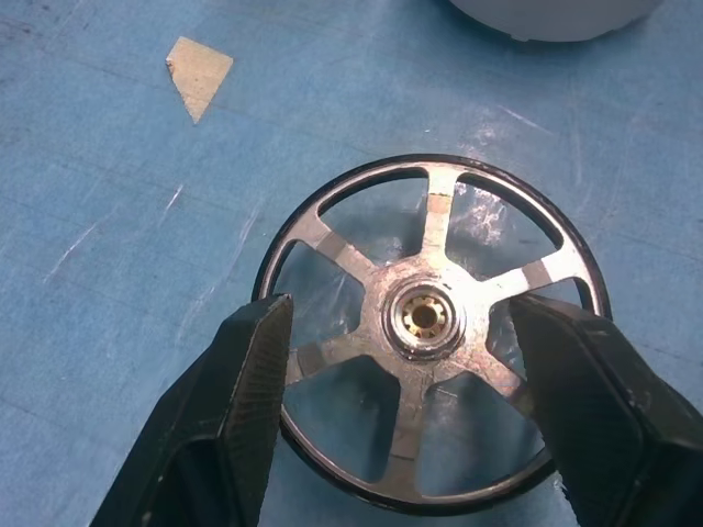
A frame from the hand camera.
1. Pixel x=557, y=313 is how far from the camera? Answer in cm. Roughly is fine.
8 centimeters
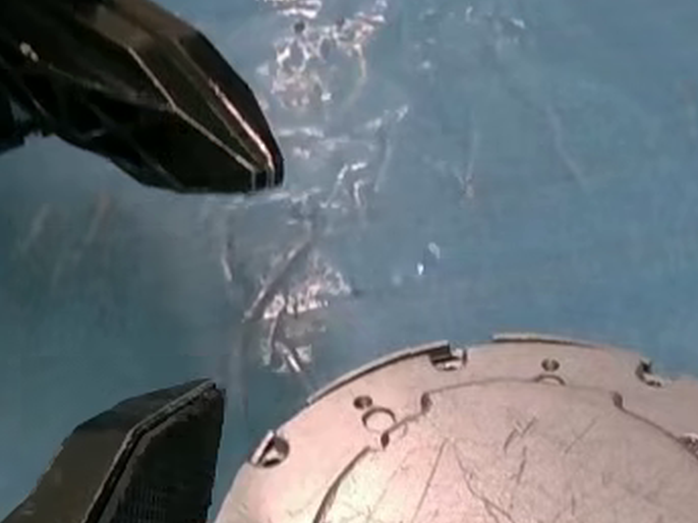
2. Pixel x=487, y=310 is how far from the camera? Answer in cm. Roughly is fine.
20 centimeters
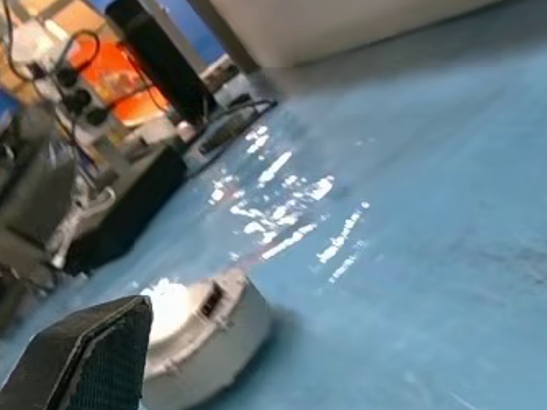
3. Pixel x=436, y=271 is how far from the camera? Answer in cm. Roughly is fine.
32 centimeters
